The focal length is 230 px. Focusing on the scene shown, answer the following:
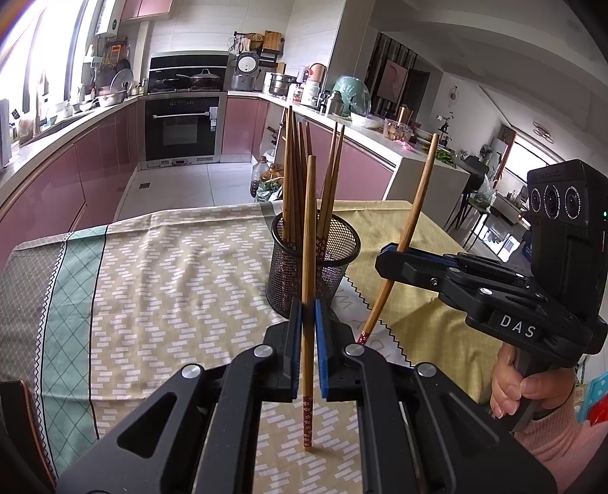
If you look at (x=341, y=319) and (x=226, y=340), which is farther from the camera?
(x=341, y=319)

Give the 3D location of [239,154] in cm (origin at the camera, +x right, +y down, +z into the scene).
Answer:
(-72.7, -97.8, 231.8)

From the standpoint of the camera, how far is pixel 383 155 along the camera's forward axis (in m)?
0.78

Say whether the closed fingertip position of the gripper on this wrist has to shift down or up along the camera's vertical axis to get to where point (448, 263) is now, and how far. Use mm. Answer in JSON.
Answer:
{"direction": "up", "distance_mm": 24}

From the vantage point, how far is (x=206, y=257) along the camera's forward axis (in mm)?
293

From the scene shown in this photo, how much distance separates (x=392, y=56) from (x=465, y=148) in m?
3.17

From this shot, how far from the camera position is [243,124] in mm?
2100

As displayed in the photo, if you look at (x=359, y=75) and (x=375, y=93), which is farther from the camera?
(x=375, y=93)

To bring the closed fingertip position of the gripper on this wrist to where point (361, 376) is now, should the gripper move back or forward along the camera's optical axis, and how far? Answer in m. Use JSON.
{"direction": "back", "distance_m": 0.064}

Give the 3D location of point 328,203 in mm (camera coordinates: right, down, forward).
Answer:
(23, -46, 252)

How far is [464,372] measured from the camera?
22.2 centimetres

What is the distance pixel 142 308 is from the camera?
0.683ft

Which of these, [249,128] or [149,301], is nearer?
[149,301]

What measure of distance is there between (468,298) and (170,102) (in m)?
2.45

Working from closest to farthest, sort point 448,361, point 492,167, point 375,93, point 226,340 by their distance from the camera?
point 226,340 < point 448,361 < point 375,93 < point 492,167

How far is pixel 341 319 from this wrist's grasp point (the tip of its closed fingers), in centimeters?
15.1

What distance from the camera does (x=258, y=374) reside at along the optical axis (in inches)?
2.71

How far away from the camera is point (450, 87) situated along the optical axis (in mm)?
3299

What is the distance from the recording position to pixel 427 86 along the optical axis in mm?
3245

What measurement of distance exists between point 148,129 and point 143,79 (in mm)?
717

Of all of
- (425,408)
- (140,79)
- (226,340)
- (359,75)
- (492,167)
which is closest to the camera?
(425,408)

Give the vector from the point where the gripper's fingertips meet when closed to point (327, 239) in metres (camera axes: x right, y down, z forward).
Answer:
(0.022, -0.041, 0.122)

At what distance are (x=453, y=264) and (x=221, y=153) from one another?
251.1cm

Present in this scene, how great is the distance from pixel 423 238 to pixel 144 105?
2396 mm

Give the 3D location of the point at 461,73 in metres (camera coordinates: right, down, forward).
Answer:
(2.913, -3.263, 2.764)

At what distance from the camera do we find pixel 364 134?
0.90 m

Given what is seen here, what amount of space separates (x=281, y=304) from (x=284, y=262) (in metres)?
0.06
